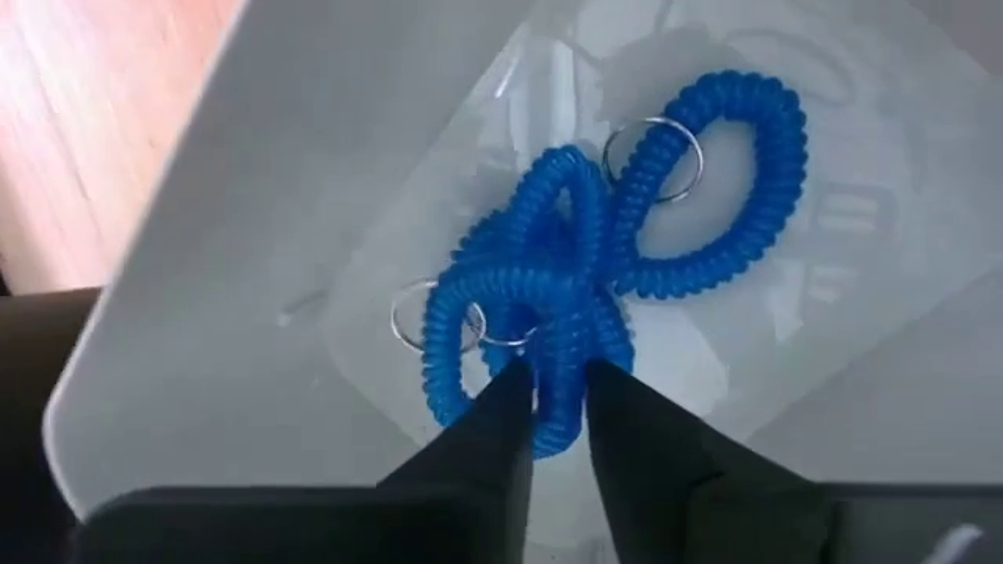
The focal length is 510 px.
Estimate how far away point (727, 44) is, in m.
0.114
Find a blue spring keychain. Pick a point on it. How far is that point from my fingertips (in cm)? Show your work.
Where the fingertips would meet: pixel (552, 375), depth ≈ 11.0 cm
Blue spring keychain: pixel (541, 263), depth ≈ 11.2 cm
Forward = object depth − fingertip depth = 11.2 − 11.0 = 0.2 cm
Right of the fingertips ≈ -0.2 cm
Down from the fingertips ≈ -2.4 cm
Straight-line distance = √(forward² + right² + down²) = √(0.2² + (-0.2)² + (-2.4)²) = 2.4 cm
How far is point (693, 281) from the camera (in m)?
0.126
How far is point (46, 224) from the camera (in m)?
0.196
